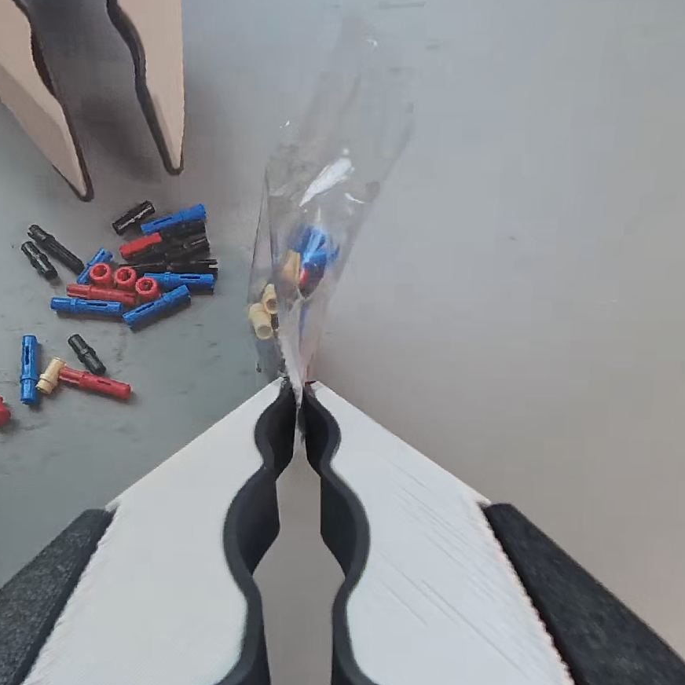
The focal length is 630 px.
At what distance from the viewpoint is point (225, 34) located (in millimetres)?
290

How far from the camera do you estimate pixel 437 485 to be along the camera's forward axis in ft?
0.33

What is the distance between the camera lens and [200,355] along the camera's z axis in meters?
0.21

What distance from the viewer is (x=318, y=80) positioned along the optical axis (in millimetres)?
277

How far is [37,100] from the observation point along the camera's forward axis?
0.688ft

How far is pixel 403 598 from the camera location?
0.08m

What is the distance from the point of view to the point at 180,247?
0.23 metres

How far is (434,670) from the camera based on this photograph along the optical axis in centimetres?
6.7

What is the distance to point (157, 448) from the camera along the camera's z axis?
0.20 m
